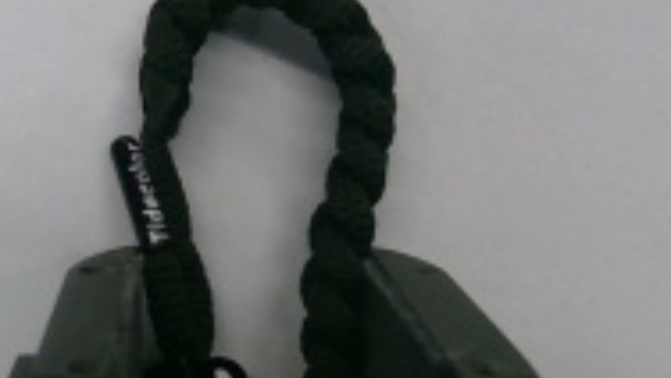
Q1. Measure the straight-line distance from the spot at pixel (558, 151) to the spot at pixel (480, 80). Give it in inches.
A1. about 0.6 inches

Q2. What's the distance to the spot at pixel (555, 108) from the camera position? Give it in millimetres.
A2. about 127 millimetres

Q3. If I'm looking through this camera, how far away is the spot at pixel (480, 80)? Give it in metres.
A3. about 0.125 metres

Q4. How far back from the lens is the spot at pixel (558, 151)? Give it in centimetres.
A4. about 12.6 centimetres

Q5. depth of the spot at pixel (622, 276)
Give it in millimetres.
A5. about 126 millimetres

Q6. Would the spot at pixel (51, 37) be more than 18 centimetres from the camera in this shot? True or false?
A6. false

